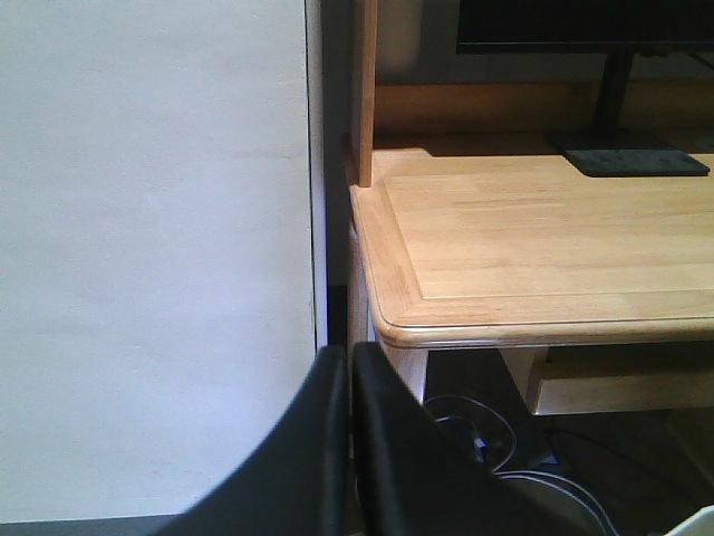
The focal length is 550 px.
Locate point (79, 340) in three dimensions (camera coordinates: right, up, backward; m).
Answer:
(-0.383, -0.140, -0.805)

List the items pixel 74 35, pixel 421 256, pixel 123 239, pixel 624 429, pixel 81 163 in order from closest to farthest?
1. pixel 421 256
2. pixel 74 35
3. pixel 81 163
4. pixel 123 239
5. pixel 624 429

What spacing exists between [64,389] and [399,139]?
0.65 metres

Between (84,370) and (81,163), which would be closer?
(81,163)

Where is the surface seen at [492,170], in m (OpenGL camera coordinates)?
(0.208, 0.102, -0.775)

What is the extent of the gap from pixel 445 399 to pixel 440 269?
38.66 inches

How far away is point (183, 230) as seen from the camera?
73.2 centimetres

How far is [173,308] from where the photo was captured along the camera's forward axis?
0.79 meters

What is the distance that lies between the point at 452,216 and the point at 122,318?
1.599ft

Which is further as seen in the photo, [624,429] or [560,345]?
[624,429]

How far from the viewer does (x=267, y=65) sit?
2.084 feet

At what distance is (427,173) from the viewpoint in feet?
2.51

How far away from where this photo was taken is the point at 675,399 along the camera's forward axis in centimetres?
52.7

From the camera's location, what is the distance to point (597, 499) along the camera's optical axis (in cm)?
117.5

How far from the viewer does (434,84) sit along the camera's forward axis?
877 millimetres

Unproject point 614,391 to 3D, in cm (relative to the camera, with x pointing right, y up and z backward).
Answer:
(25.1, -13.8, -51.7)

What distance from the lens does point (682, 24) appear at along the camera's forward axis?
71.8 cm

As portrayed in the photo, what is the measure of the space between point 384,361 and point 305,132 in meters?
0.59

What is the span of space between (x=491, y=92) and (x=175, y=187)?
0.52 meters

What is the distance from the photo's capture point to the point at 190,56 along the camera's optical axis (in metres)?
0.63

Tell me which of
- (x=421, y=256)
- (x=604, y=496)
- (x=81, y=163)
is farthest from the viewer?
(x=604, y=496)

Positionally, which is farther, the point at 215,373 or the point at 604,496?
the point at 604,496
